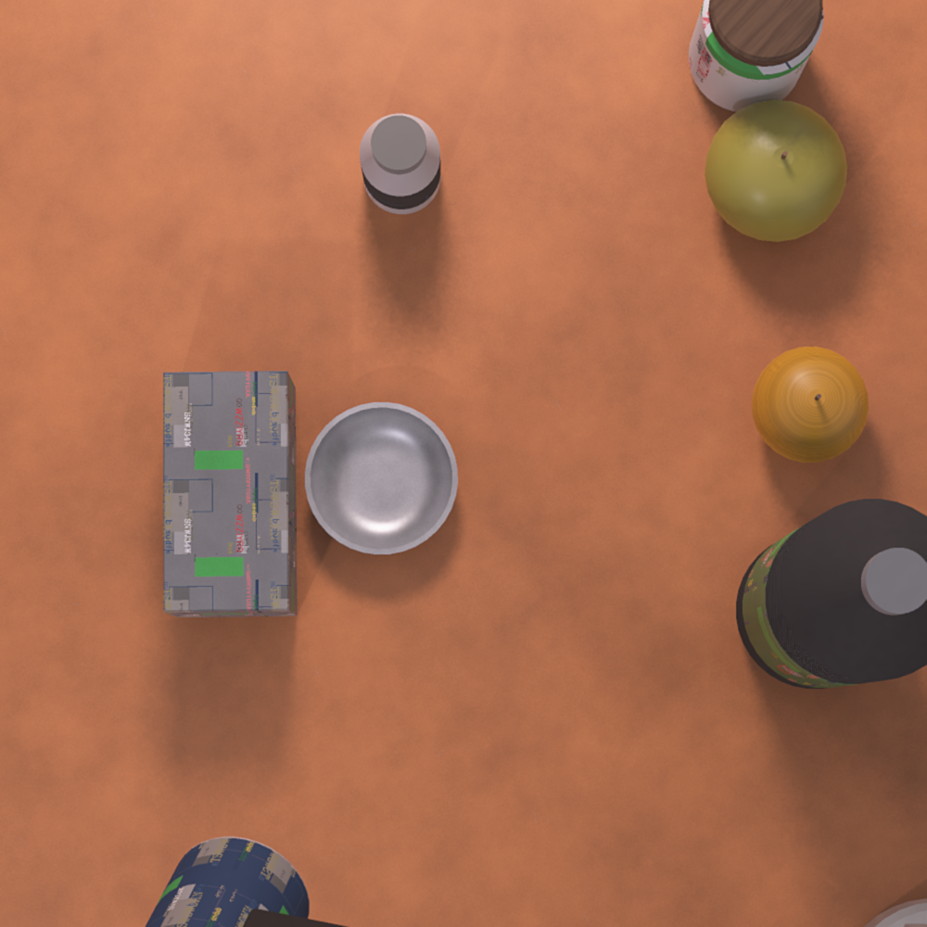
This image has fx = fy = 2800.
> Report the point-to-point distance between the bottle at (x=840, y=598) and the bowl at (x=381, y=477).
0.36 m
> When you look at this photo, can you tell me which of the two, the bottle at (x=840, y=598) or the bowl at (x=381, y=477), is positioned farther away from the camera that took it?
the bowl
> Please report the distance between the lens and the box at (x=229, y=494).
1.51 m
